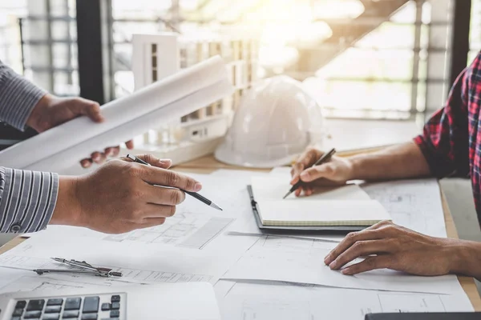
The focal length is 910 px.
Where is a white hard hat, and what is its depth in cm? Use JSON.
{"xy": [272, 125], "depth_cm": 161.9}
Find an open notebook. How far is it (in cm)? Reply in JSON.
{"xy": [314, 206], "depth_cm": 128.7}
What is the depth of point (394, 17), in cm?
200.4
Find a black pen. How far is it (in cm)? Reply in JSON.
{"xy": [187, 192], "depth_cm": 112.2}
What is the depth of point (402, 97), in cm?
202.5
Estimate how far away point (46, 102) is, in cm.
150.4
